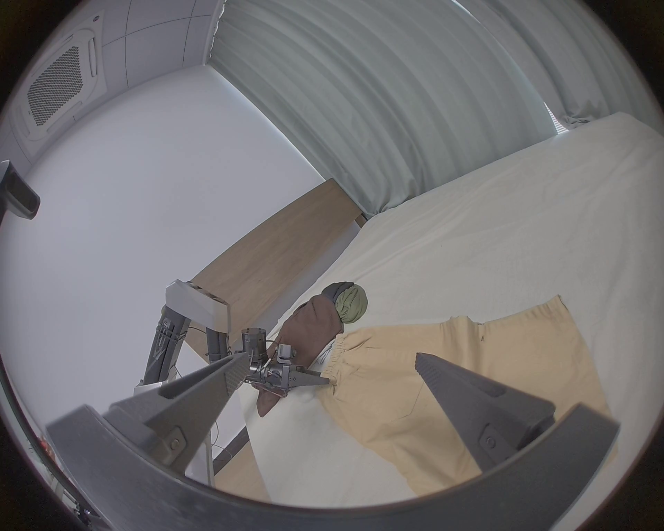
range offset the surface at 237,176 behind the surface at 429,160:
151 millimeters
sensor-to-surface at 184,214 distance:
851 millimeters
depth to the surface at 463,204:
576 millimeters
depth of the surface at 429,196:
932 millimeters
